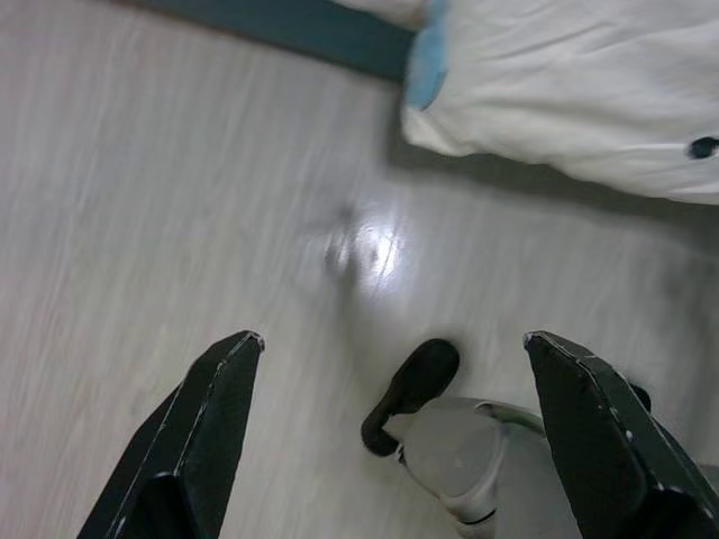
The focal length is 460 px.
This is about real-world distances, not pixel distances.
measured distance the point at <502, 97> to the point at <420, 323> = 15in
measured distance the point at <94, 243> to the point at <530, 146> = 24in
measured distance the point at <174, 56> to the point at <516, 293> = 23in
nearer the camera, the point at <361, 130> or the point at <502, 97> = the point at <502, 97>
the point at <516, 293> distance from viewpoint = 26in
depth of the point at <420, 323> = 26in
